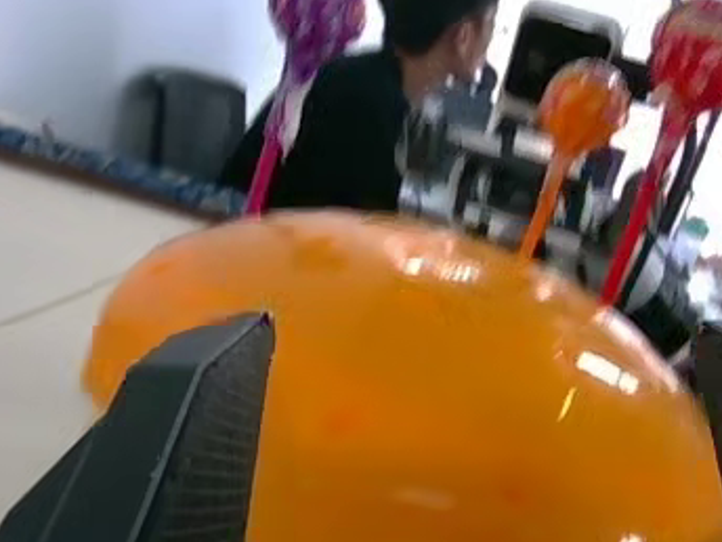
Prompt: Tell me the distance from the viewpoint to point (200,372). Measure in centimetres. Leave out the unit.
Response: 7.8

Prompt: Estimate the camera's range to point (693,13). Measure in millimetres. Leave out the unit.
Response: 182

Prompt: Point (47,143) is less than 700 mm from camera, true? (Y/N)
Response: N

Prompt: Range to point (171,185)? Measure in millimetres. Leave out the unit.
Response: 958

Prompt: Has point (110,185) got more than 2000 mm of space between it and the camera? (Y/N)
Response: N

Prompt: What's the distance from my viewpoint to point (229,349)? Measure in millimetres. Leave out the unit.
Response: 88

